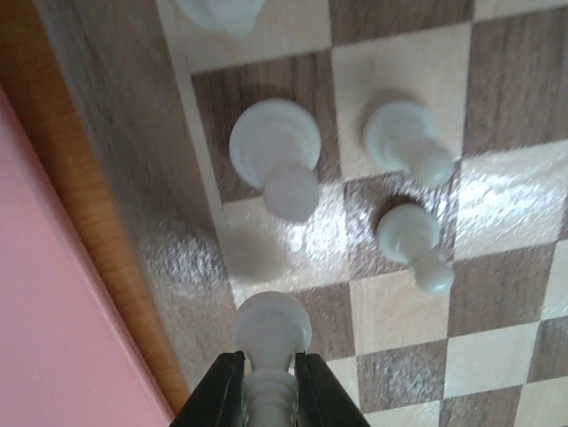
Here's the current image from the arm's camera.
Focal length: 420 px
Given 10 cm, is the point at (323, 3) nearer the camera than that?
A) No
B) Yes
B) Yes
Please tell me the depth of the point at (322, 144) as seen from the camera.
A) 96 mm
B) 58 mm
A) 96 mm
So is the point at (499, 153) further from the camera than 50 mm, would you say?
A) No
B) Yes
B) Yes
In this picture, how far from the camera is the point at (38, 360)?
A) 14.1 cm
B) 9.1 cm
A) 14.1 cm
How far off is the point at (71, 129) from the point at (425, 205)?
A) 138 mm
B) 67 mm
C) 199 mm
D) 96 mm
D) 96 mm
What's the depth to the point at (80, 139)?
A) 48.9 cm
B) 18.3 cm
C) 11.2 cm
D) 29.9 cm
C) 11.2 cm
